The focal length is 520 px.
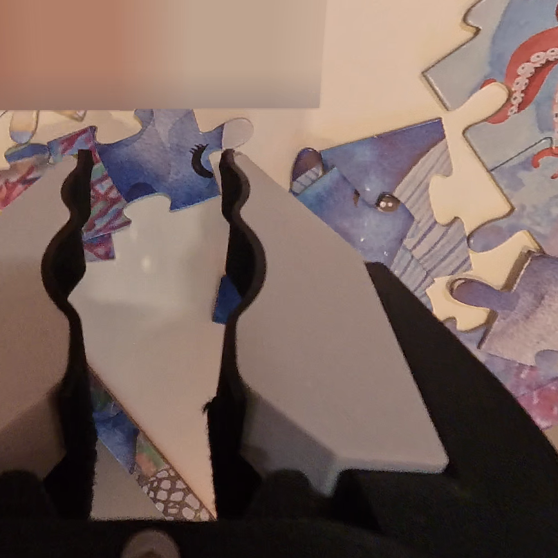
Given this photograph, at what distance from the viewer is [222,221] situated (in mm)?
164

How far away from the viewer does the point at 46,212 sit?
0.316 ft

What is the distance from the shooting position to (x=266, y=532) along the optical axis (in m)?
0.057

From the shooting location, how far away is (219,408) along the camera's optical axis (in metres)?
0.187

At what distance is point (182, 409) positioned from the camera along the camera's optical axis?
189mm

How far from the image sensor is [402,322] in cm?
9.0

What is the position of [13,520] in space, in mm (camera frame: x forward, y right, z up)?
(52, -28, -25)

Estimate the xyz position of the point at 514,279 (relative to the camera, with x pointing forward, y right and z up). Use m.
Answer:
(0.178, 0.067, 0.003)

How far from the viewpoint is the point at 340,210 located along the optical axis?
0.540ft

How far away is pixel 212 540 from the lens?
0.181ft

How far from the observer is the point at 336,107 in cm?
15.4
